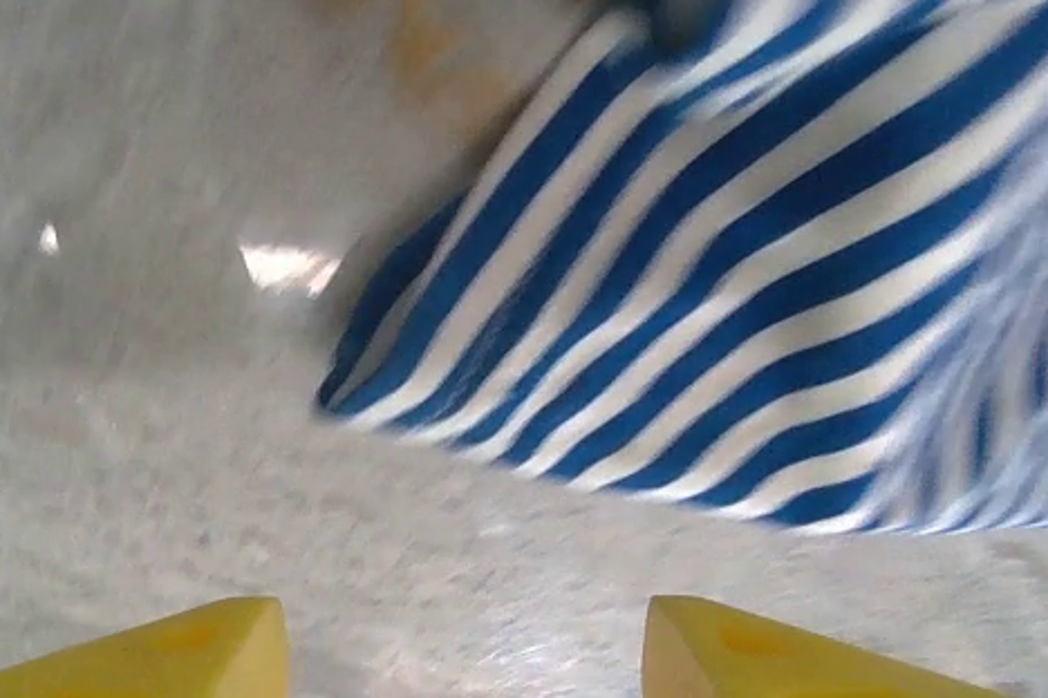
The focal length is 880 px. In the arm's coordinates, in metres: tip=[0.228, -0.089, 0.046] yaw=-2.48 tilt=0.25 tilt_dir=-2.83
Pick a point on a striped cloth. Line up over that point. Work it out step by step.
Striped cloth: pixel (800, 289)
Going straight down, the gripper lands at: (401, 431)
Gap right in the picture ≈ 0.051 m
Gap up in the picture ≈ 0.022 m
Picture right, in the arm's axes = (cos(yaw), sin(yaw)) = (cos(-2.48), sin(-2.48)) = (-0.789, -0.614)
Picture up, in the arm's axes = (-sin(yaw), cos(yaw)) = (0.614, -0.789)
Move = gap right × picture right + gap up × picture up = 0.051 × (-0.789, -0.614) + 0.022 × (0.614, -0.789) = (-0.027, -0.049) m
New position = tip + move = (0.228, -0.089) + (-0.027, -0.049) = (0.201, -0.138) m
Distance to move = √((-0.027)² + (-0.049)²) = 0.056 m
Lined up already (within 0.02 m)? 0.056 ≥ 0.02, so no
